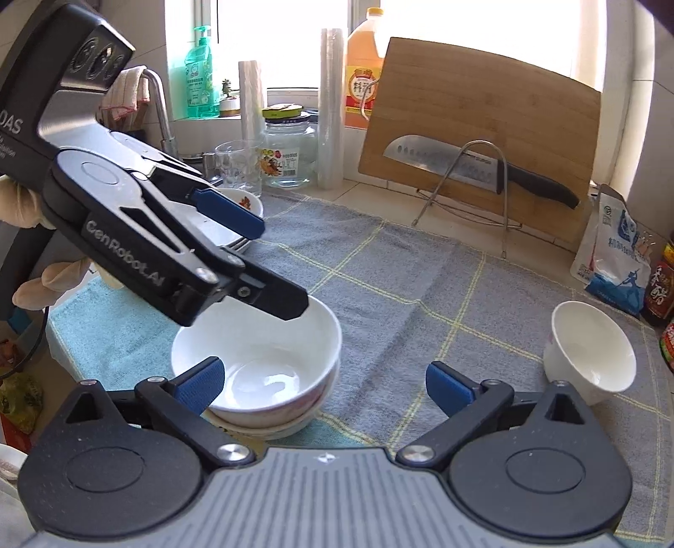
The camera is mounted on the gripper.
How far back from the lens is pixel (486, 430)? 7 centimetres
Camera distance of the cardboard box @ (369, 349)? I can't spot any cardboard box.
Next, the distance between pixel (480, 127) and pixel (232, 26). 77 centimetres
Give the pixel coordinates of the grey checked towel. (400, 274)
